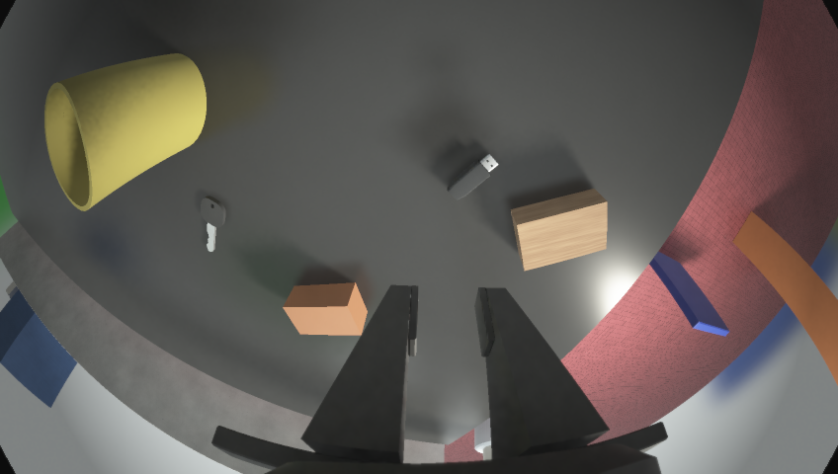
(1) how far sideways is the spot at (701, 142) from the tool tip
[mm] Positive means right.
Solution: 185
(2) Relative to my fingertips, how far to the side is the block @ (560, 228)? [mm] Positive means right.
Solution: 71
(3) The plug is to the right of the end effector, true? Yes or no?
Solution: yes
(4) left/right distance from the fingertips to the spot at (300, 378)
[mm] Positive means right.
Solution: -162
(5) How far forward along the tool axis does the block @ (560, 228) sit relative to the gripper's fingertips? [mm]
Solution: 62
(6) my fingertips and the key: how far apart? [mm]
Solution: 194
